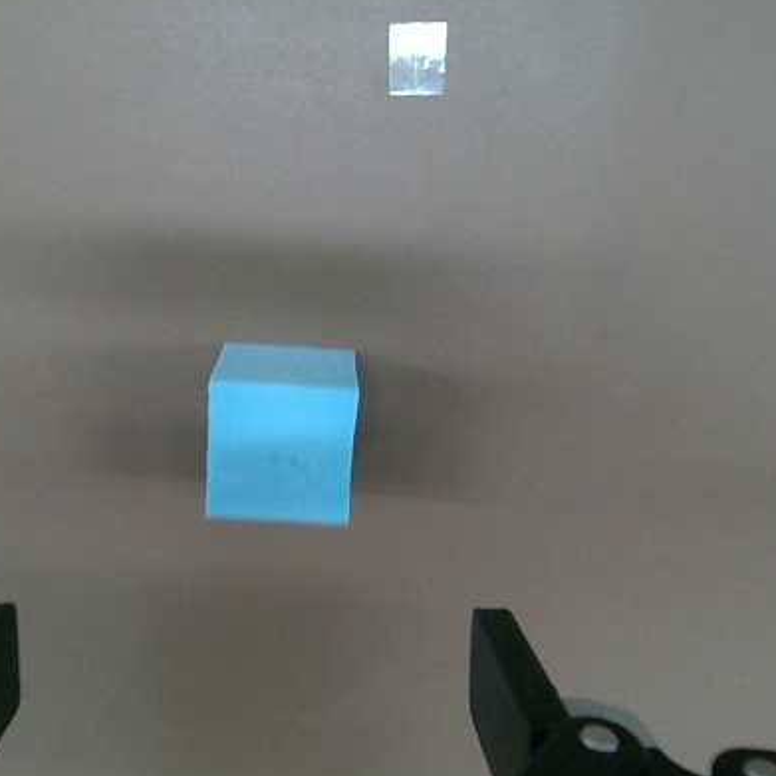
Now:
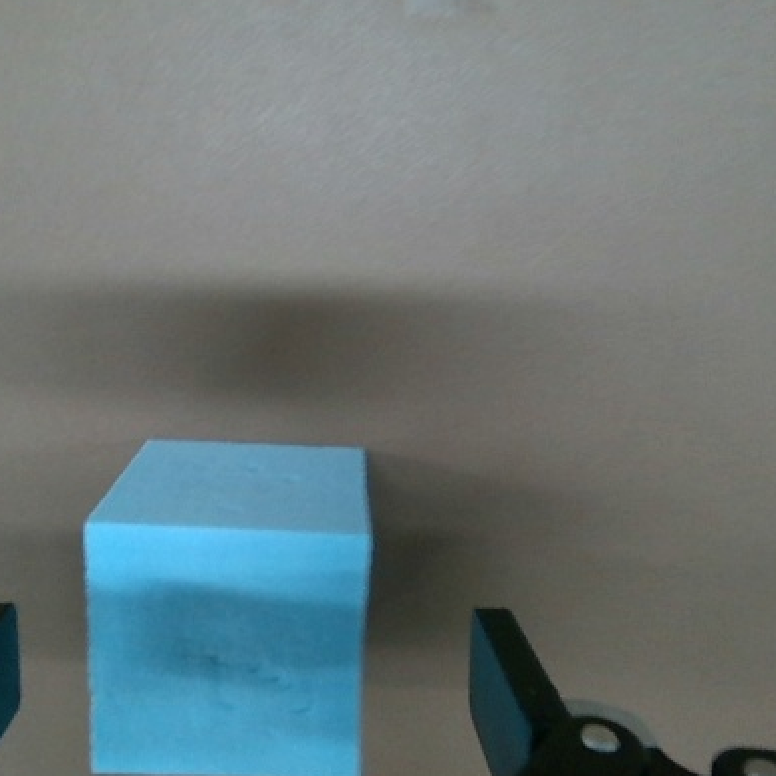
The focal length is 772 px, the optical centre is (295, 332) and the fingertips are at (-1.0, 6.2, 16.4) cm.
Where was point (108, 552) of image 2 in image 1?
[220, 395]
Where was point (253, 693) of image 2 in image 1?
[294, 474]
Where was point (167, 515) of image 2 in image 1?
[247, 370]
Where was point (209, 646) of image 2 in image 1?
[272, 448]
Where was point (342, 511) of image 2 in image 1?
[343, 378]
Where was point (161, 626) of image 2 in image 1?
[246, 436]
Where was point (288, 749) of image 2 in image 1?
[311, 504]
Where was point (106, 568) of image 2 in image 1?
[219, 404]
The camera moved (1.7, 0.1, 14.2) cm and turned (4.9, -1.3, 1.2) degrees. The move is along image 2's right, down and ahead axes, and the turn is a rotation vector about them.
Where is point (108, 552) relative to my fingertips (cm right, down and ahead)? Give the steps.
Match in image 1: (220, 395)
Lens distortion: small
Corrected for the turn = (220, 395) rotated by (-4.9, 1.3, -1.2) degrees = (239, 463)
Shift in x = 239 - 108 = 131 px
Pixels from centre = 239 - 295 = -56 px
Depth = (focal length * move right - pixels from centre * move ahead) / shift = (772 * 1.7 - (-56) * 14.2) / 131 = (1312.4 - (-795.2)) / 131 = 2107.6 / 131 = 16.1 cm
Right of the camera = (x - centre x) * depth / focal length = (108 - 295) * 16.1 / 772 = -3.9 cm
Down from the camera = (y - centre y) * depth / focal length = (552 - 332) * 16.1 / 772 = 4.6 cm
Offset = (right, down, depth) - fingertips = (-3.9, 4.6, 16.1) - (-1.0, 6.2, 16.4) = (-2.9, -1.6, -0.3) cm
Between the fingers? maybe
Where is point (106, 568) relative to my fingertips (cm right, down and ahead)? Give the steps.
Match in image 1: (219, 404)
Lens distortion: small
Corrected for the turn = (219, 404) rotated by (-4.9, 1.3, -1.2) degrees = (238, 473)
Shift in x = 238 - 106 = 132 px
Pixels from centre = 238 - 295 = -57 px
Depth = (focal length * move right - pixels from centre * move ahead) / shift = (772 * 1.7 - (-57) * 14.2) / 132 = (1312.4 - (-809.4)) / 132 = 2121.8 / 132 = 16.1 cm
Right of the camera = (x - centre x) * depth / focal length = (106 - 295) * 16.1 / 772 = -3.9 cm
Down from the camera = (y - centre y) * depth / focal length = (568 - 332) * 16.1 / 772 = 4.9 cm
Offset = (right, down, depth) - fingertips = (-3.9, 4.9, 16.1) - (-1.0, 6.2, 16.4) = (-2.9, -1.3, -0.3) cm
Between the fingers? maybe
